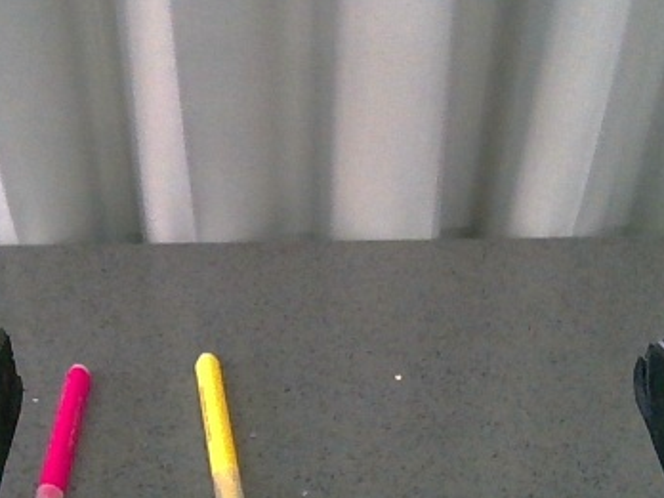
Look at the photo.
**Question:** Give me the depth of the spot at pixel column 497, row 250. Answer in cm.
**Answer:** The depth of the spot at pixel column 497, row 250 is 65.9cm.

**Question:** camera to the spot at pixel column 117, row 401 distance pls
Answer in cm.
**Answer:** In this image, the depth of the spot at pixel column 117, row 401 is roughly 49.2cm.

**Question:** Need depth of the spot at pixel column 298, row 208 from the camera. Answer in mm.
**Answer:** The spot at pixel column 298, row 208 has a depth from the camera of 691mm.

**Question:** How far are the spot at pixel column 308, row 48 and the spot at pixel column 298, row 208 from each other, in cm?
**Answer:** The straight-line distance between the spot at pixel column 308, row 48 and the spot at pixel column 298, row 208 is 15.4cm.

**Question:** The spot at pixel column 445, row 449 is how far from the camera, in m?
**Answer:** The camera sees the spot at pixel column 445, row 449 at a depth of 0.473m.

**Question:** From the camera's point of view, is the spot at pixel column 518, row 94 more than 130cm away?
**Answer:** no

